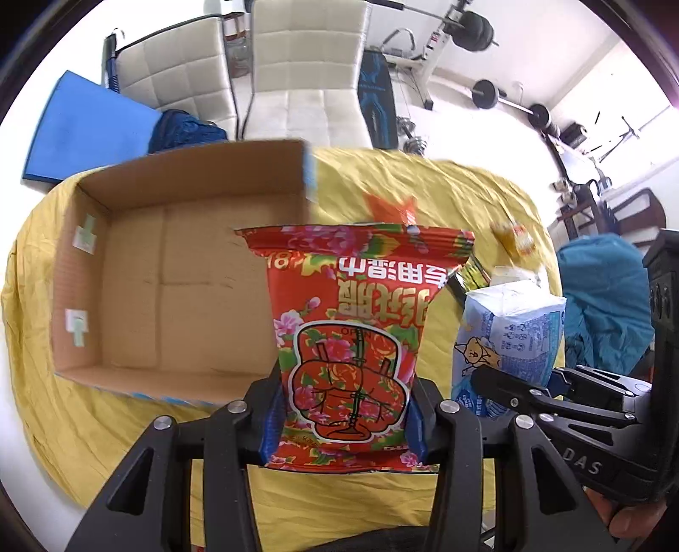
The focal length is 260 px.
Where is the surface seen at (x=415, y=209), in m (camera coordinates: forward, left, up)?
(0.394, -0.119, 0.126)

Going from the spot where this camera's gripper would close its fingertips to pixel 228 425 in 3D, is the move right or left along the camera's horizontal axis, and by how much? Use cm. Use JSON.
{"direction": "left", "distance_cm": 3.4}

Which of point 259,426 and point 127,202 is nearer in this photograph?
point 259,426

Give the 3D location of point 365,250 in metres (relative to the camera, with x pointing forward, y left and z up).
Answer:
(0.082, -0.007, 0.012)

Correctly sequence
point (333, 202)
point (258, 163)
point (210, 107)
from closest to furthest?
1. point (258, 163)
2. point (333, 202)
3. point (210, 107)

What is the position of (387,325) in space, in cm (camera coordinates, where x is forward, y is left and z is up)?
(8.4, -1.5, -1.2)

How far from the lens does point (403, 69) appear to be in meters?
1.55

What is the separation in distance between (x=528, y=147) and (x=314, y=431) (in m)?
2.79

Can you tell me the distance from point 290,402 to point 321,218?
0.31 m

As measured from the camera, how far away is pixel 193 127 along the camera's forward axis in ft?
2.10

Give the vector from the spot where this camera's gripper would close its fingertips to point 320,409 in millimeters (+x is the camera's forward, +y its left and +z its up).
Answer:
(-40, 8, -11)

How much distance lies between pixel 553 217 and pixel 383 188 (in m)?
2.12

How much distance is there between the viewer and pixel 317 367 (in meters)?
0.09

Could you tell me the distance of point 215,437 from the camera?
0.06 m

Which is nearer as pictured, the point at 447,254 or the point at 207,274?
the point at 447,254

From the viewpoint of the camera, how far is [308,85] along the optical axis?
0.80 meters

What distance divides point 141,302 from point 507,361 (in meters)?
0.44

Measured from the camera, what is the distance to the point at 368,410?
0.09 metres

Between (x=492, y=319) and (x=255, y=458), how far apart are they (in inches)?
6.62

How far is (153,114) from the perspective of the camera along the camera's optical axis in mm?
521

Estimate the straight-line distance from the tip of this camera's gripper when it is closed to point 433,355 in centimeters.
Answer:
26.6

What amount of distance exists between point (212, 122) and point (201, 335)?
83.3cm

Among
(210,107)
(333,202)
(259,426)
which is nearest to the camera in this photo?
(259,426)

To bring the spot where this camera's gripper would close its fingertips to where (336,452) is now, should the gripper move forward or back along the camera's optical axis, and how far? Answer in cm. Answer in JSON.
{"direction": "back", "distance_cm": 3.7}

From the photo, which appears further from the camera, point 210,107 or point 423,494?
point 210,107

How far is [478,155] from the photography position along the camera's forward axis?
5.010 feet

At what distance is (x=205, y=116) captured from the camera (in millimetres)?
689
